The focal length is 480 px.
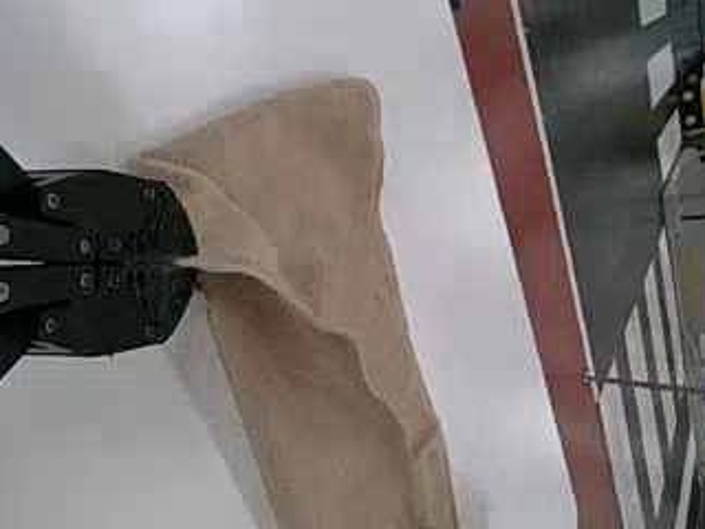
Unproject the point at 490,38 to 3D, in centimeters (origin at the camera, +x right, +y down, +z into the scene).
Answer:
(70.8, -116.2, 242.9)

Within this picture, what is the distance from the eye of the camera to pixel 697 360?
6.350 m

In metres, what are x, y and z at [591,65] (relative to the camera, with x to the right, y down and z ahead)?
(1.928, -1.609, 3.794)

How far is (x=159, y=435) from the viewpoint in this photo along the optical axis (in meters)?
0.296

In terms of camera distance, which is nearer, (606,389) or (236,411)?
(236,411)

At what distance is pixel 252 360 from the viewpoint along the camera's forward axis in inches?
12.94

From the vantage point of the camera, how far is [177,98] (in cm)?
30.9

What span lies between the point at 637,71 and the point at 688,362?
12.649 ft

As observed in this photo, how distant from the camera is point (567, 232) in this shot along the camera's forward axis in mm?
3184

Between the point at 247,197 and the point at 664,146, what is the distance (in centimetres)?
720.5

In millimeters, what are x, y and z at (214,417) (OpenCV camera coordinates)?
(-93, 103, 322)

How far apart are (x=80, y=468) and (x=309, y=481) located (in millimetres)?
158

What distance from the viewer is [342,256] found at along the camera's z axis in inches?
15.29

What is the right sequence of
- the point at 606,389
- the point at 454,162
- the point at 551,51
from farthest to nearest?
the point at 606,389 → the point at 551,51 → the point at 454,162

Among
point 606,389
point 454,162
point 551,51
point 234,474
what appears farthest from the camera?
point 606,389

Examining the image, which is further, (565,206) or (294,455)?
(565,206)

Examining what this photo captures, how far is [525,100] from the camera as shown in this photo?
274.0 cm

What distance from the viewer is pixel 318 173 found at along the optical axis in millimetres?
369

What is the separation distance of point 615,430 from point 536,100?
2.766 meters

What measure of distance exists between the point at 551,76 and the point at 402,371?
10.581 feet

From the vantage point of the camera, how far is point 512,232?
2.523 m

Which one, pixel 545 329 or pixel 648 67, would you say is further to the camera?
pixel 648 67

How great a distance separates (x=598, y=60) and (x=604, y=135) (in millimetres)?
624
